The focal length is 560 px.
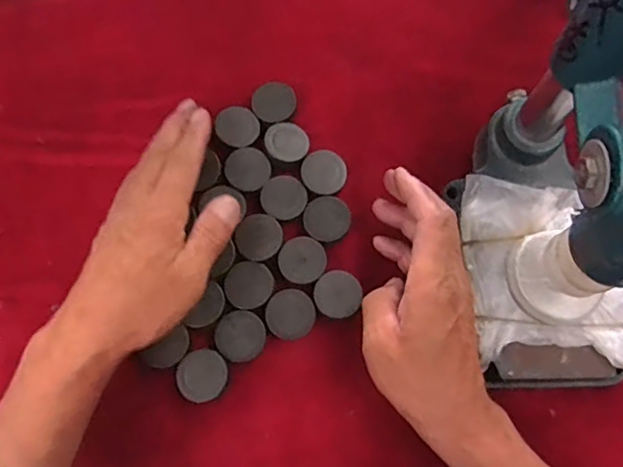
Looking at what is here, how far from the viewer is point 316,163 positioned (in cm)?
40.1

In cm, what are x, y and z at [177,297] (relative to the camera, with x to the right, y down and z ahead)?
(-7.9, 3.8, 33.1)

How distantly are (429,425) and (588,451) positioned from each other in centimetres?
13.2

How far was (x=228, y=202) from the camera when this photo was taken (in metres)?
0.364

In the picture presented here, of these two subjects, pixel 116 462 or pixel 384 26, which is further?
pixel 384 26

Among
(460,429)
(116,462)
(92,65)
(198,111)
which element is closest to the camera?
(460,429)

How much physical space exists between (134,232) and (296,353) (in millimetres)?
130

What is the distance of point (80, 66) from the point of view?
1.441ft

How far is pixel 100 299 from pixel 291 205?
0.141 meters

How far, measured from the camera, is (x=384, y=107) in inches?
17.10

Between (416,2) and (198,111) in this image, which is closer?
(198,111)

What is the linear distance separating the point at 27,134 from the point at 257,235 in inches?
7.53

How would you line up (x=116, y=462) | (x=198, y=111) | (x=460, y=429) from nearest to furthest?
(x=460, y=429) < (x=116, y=462) < (x=198, y=111)

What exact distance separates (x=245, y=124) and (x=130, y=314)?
162 millimetres

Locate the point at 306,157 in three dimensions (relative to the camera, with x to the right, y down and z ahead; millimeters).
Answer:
(-4, -54, 403)

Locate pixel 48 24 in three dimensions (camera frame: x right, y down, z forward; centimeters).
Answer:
(-20.5, -16.3, 44.2)

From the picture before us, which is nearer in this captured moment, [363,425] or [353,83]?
[363,425]

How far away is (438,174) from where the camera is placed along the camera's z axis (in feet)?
1.355

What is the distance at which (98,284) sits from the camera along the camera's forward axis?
330 millimetres

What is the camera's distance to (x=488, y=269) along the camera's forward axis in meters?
0.362

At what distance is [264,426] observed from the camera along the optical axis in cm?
36.4

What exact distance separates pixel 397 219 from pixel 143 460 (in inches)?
9.01

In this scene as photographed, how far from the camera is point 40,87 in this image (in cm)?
43.1
